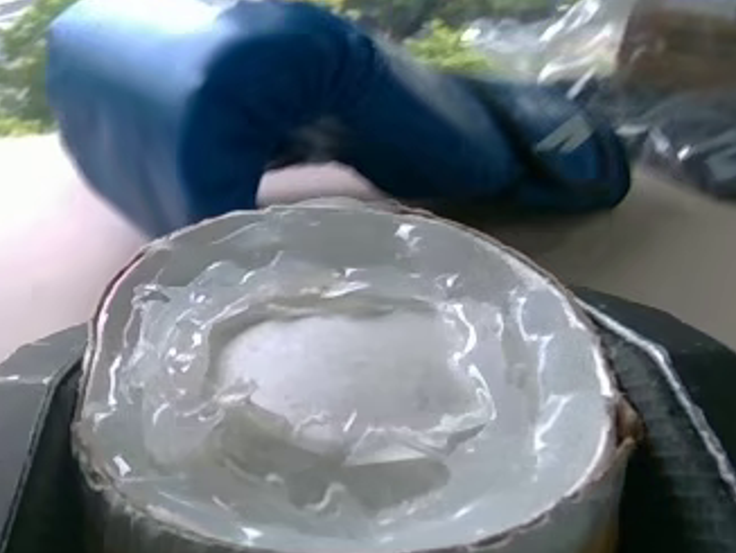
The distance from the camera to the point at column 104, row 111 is 41 cm.
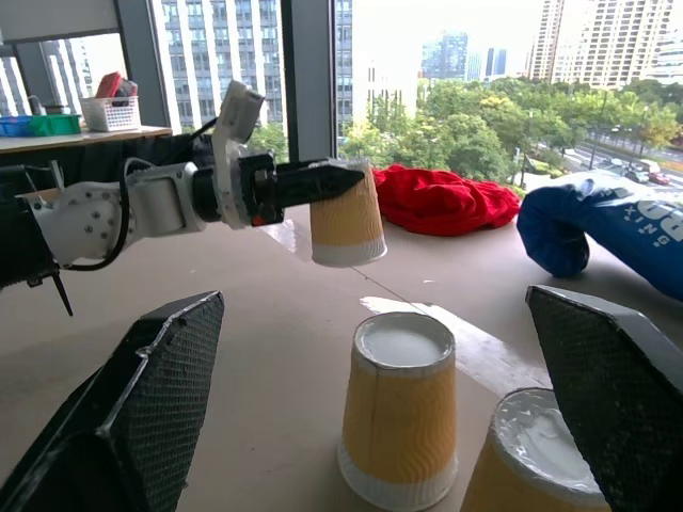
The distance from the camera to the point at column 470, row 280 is 46 cm.
